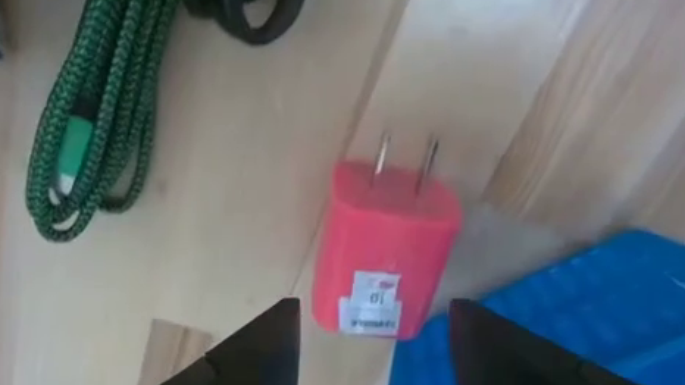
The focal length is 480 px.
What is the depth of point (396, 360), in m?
0.16
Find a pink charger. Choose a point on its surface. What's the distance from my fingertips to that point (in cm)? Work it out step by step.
Where the fingertips would meet: pixel (377, 316), depth ≈ 10.9 cm
Pink charger: pixel (396, 215), depth ≈ 11.7 cm
Forward = object depth − fingertip depth = 11.7 − 10.9 = 0.8 cm
Right of the fingertips ≈ 0.5 cm
Down from the fingertips ≈ -2.3 cm
Total distance = √(forward² + right² + down²) = √(0.8² + 0.5² + (-2.3)²) = 2.5 cm
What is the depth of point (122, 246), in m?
0.16
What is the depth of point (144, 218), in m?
0.15
